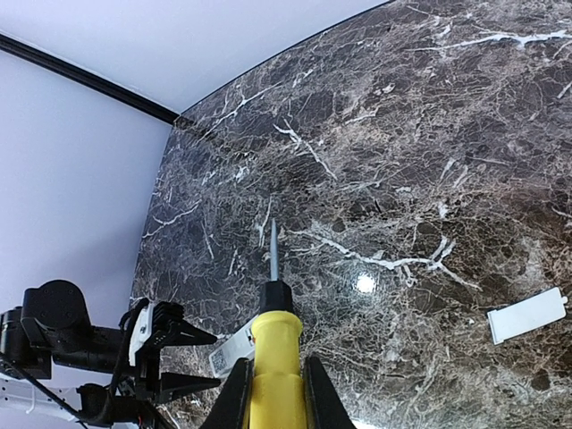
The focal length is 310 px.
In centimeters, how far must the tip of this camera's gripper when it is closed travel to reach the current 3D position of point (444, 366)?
19.0

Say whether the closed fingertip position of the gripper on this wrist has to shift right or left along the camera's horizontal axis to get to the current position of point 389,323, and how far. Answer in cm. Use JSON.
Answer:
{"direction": "right", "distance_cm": 10.1}

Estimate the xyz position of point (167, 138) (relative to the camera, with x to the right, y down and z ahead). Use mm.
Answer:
(-334, -234, 872)

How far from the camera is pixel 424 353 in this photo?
0.221 m

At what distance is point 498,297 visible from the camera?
0.628ft

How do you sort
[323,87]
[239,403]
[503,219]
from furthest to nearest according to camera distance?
[323,87]
[503,219]
[239,403]

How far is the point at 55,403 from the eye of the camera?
386 mm

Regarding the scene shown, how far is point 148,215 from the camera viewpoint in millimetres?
748

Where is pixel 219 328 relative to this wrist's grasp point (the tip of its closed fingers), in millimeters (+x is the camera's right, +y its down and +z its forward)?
(-85, 112, 326)

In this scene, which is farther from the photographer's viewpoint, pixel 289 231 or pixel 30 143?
pixel 30 143

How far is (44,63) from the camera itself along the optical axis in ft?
1.906

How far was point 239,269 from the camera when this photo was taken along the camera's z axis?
16.65 inches

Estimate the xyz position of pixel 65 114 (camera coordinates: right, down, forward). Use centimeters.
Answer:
(-56.2, -26.6, 65.0)

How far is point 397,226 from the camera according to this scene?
27.6 centimetres

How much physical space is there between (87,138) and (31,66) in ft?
0.903

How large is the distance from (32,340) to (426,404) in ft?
1.258

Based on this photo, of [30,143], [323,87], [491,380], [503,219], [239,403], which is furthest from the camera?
[30,143]

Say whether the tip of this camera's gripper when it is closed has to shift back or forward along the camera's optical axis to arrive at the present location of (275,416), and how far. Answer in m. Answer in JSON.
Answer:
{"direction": "back", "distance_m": 0.026}

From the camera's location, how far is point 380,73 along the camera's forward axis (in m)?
0.339

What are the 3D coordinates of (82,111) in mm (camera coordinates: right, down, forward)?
(-529, -282, 685)

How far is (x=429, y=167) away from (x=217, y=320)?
347 mm

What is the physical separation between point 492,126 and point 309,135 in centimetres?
23.2

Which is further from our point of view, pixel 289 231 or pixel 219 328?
pixel 219 328

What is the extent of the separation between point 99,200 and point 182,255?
35.4cm

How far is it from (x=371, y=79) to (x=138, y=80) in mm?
635

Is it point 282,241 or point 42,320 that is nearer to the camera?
point 42,320

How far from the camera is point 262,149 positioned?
1.524 feet
